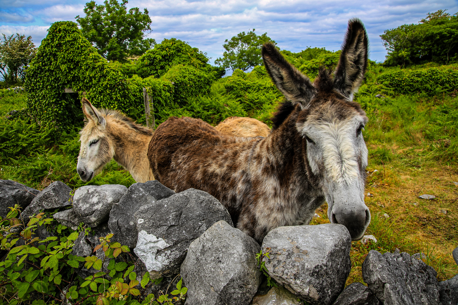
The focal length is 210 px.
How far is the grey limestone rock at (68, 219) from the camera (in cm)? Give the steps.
Opposite edges: (54, 213), (78, 225)
Actual size ~ 30.0 cm
Size in the image = sqrt((78 - 54)**2 + (225 - 213)**2) = 27 px
Depth = focal length * actual size / size in the image = 210 * 30.0 / 27 = 233.3 cm
